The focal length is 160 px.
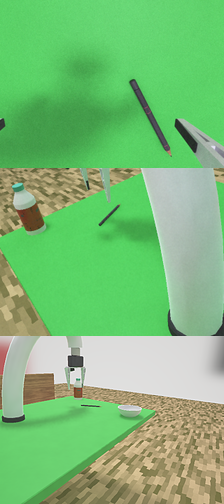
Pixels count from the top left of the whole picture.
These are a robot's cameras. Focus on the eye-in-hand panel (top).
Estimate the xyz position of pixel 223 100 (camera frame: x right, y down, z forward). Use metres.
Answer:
(0.149, 0.022, 0.221)

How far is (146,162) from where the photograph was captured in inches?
9.58

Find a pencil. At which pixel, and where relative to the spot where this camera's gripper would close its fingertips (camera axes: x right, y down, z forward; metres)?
(150, 115), offset (0.063, 0.018, 0.114)

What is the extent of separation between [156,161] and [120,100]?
4.45 inches

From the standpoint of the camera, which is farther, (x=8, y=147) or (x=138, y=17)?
(x=8, y=147)

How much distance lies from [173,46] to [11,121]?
0.229 meters

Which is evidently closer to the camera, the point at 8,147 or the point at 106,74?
the point at 106,74

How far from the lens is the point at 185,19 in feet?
0.627

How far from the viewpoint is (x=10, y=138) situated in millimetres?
225

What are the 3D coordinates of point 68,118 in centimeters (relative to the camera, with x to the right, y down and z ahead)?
(-5.8, 4.6, 22.0)

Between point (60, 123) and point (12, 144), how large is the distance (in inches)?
2.94

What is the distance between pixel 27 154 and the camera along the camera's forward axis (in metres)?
0.233

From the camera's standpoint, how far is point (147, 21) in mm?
190

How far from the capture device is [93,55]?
198 mm

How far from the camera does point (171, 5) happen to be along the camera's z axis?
186 millimetres

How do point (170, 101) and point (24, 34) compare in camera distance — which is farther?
point (170, 101)

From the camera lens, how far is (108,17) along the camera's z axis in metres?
0.187

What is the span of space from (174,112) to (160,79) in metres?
0.052
